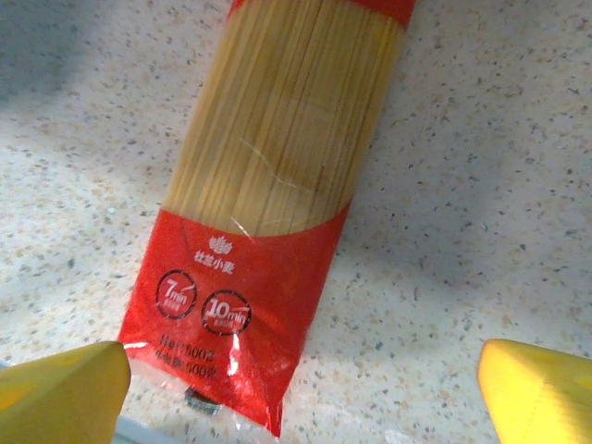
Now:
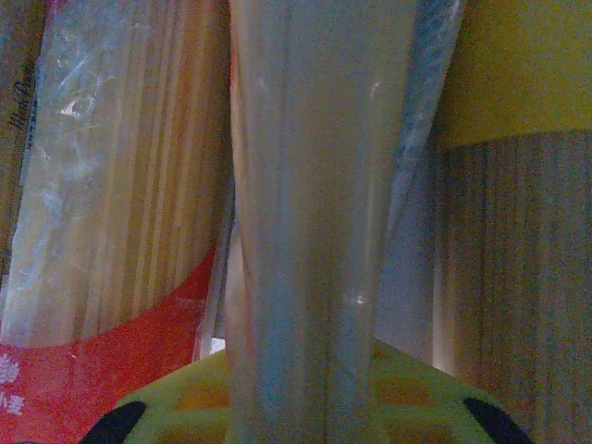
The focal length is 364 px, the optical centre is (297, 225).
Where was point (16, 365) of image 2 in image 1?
moved
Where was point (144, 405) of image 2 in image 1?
on the gripper
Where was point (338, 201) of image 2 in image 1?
out of view
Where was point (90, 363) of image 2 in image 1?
moved
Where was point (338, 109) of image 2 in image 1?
out of view
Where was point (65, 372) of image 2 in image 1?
moved
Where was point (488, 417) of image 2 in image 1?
on the gripper
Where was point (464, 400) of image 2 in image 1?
on the gripper
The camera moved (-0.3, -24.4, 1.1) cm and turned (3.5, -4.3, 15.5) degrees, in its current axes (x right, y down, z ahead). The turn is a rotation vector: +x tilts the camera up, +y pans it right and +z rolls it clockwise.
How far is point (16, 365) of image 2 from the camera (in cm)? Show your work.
Match in image 1: it moved, so can't triangulate
Depth ≈ 9.6 cm
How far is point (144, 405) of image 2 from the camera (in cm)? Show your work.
Match in image 1: it moves with the camera, so can't triangulate
Depth ≈ 6.1 cm
